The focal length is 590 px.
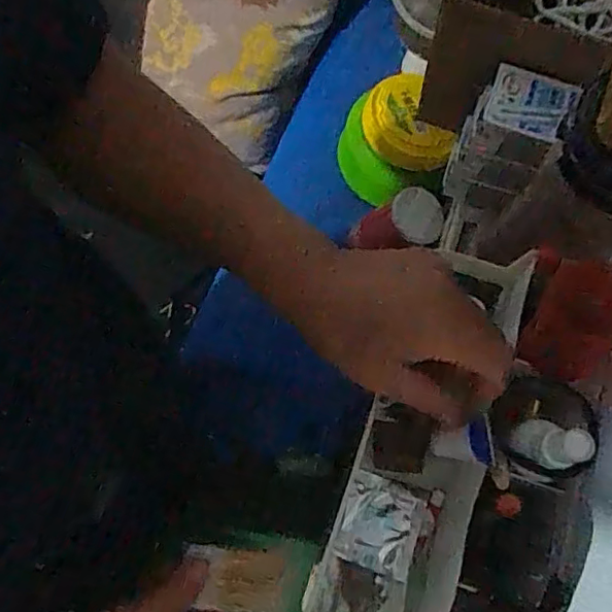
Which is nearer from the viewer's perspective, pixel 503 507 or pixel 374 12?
pixel 503 507

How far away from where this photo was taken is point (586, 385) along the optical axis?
37.6 centimetres

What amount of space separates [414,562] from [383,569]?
0.075 ft

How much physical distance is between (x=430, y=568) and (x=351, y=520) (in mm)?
64

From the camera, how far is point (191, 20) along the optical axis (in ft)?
3.185

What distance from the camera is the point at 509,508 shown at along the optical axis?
0.336 metres

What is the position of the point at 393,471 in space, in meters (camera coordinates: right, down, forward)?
(0.065, 0.124, 0.443)

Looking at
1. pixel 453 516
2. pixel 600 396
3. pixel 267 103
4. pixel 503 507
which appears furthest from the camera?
pixel 267 103

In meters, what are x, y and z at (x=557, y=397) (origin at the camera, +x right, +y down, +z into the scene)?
(0.164, 0.059, 0.386)

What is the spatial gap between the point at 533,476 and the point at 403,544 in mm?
120

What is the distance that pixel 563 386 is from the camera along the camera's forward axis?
1.257 feet

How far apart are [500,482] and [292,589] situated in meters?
0.185

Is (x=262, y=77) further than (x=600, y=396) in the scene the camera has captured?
Yes

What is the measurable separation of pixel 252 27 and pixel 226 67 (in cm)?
7.7

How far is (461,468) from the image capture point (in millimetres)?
429

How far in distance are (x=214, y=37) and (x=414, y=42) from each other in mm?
324

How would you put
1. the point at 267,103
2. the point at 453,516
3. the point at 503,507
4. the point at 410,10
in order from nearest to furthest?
1. the point at 503,507
2. the point at 453,516
3. the point at 410,10
4. the point at 267,103

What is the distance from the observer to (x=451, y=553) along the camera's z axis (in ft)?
1.378

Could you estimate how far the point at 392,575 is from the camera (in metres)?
0.424

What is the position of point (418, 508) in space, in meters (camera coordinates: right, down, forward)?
(0.083, 0.150, 0.436)

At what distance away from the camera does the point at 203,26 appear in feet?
3.185

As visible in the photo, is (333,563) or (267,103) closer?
(333,563)

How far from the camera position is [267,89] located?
99.9cm
